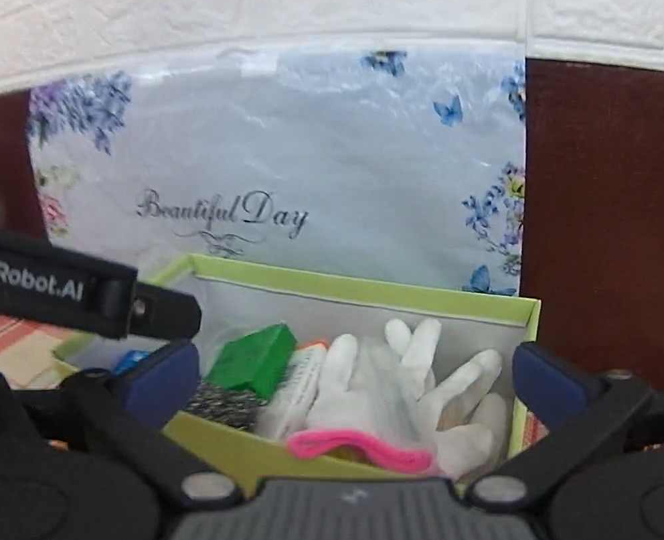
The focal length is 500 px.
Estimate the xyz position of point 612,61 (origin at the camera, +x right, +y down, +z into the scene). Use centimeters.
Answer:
(18.3, -13.2, 26.6)

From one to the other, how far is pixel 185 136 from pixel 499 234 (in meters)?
0.251

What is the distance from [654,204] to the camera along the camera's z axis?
0.270m

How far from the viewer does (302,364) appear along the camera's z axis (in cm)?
31.7

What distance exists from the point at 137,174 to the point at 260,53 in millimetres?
157

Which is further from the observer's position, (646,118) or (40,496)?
(646,118)

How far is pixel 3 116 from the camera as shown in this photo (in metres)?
0.473

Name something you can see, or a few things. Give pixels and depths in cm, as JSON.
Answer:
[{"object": "box", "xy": [366, 290], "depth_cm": 34.4}, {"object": "gloves", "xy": [405, 392], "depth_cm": 29.6}]

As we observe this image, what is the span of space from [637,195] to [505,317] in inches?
4.66

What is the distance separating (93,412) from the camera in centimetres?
7.7

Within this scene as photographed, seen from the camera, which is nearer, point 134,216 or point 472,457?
point 472,457

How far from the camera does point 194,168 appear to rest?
0.385 meters

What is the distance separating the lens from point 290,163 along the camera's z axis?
35.3cm

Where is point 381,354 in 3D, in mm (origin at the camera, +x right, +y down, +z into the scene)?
(32, 56, 328)

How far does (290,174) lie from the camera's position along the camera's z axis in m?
0.356

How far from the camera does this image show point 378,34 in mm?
316

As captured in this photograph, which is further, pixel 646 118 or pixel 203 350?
pixel 203 350

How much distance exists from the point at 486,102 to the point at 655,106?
0.366 feet
